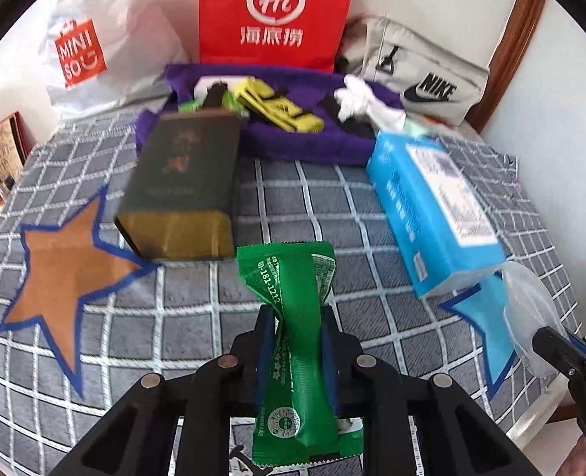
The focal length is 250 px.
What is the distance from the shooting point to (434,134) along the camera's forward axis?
0.381 metres

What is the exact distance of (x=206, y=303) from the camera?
0.167 meters

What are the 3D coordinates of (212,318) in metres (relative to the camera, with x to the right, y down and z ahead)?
(-0.056, 0.055, 0.162)

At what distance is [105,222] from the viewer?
0.186 m

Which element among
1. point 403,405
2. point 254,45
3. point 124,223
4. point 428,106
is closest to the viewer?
point 403,405

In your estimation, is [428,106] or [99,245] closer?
[99,245]

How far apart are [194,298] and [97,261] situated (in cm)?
9.8

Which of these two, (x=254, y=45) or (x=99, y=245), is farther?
(x=254, y=45)

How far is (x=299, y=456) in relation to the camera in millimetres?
79

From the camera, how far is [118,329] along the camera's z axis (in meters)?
0.142

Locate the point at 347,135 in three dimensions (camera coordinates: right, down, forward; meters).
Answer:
(0.057, -0.108, 0.247)

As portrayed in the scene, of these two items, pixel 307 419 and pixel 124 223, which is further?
pixel 124 223

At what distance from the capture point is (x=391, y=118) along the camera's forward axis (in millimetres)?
275

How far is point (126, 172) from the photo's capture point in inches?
8.72

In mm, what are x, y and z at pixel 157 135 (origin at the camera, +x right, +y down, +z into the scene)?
(-108, -83, 171)

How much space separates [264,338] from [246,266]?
0.047 m

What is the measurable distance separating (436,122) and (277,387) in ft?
1.776

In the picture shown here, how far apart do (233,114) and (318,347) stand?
19.4 cm

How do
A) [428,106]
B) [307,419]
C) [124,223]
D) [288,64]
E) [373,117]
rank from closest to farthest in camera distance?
[307,419] → [124,223] → [373,117] → [288,64] → [428,106]

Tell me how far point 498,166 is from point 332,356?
0.558m

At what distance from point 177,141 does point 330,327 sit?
16.4 cm

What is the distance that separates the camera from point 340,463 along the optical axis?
117 millimetres

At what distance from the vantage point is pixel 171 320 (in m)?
0.156
